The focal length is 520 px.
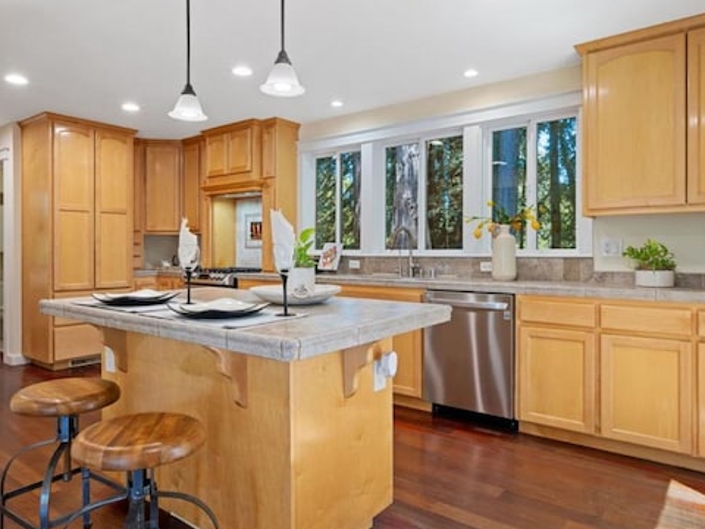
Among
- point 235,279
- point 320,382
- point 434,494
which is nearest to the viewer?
point 320,382

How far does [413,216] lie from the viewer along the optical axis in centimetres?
457

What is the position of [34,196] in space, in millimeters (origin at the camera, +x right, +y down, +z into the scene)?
(-3083, -663, 4899)

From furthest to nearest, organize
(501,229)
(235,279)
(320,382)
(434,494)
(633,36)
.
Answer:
(235,279), (501,229), (633,36), (434,494), (320,382)

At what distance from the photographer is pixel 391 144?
4.70m

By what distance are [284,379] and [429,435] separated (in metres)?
1.86

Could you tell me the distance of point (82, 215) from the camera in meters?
4.99

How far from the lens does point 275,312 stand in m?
1.89

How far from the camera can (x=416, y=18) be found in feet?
9.25

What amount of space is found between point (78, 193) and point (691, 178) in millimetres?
4989

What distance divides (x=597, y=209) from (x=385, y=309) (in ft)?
6.32

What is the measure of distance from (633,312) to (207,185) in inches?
165

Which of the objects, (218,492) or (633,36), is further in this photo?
(633,36)

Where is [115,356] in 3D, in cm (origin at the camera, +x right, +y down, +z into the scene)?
(-108, 42, 233)

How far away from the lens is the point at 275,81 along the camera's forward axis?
2119 mm

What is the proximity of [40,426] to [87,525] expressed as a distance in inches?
58.8

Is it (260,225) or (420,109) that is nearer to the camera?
(420,109)

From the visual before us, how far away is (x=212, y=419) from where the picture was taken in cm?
195

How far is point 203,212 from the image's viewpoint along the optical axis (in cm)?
562

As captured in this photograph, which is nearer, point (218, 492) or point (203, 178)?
point (218, 492)

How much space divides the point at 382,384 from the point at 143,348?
1.05 m

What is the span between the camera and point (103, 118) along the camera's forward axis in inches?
193

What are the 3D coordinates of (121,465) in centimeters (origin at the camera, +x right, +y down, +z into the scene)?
(-63, 54, 139)
